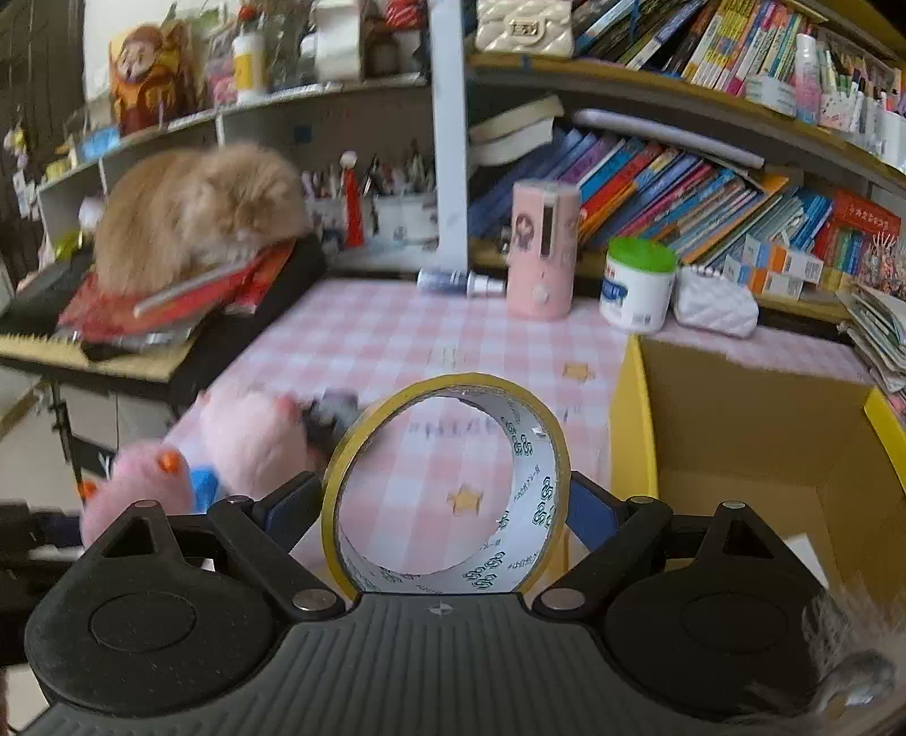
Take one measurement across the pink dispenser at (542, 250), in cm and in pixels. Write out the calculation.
Actual span ≈ 8.1 cm
Edge pixels: (509, 248), (576, 253)
Span in the image = √((576 − 509)² + (253 − 248)²) = 67 px
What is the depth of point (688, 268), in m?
0.546
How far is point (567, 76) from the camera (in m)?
0.464
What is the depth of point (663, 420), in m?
0.287
